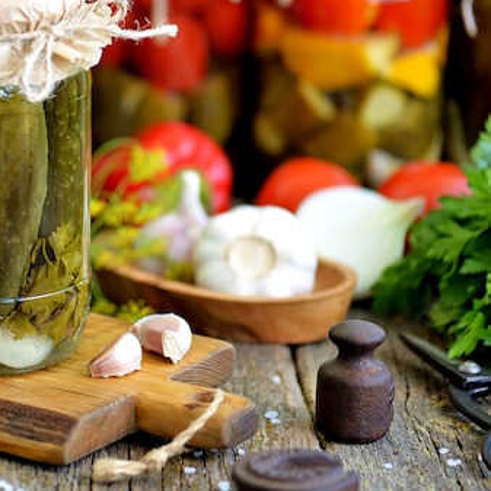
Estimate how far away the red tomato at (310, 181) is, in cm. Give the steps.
Edge pixels: (256, 203), (342, 167)
True size ≈ 5.3 cm
Size in pixels = sqrt((342 - 256)^2 + (203 - 167)^2) = 93 px
Focal length ≈ 2150 px
Distance = focal length * true size / size in pixels = 2150 * 5.3 / 93 = 122.5 cm
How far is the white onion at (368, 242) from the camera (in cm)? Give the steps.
Edge pixels: (340, 263), (419, 196)
True size ≈ 5.6 cm
Size in pixels = sqrt((419 - 340)^2 + (263 - 196)^2) = 104 px
Distance = focal length * true size / size in pixels = 2150 * 5.6 / 104 = 115.8 cm
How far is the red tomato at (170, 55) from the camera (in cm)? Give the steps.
Edge pixels: (174, 12), (174, 91)
True size ≈ 4.8 cm
Size in pixels = 91 - 12 = 79 px
Distance = focal length * true size / size in pixels = 2150 * 4.8 / 79 = 130.6 cm
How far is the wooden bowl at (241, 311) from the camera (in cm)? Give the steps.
Edge pixels: (102, 292), (356, 284)
True size ≈ 12.7 cm
Size in pixels = sqrt((356 - 102)^2 + (292 - 284)^2) = 254 px
Distance = focal length * true size / size in pixels = 2150 * 12.7 / 254 = 107.5 cm
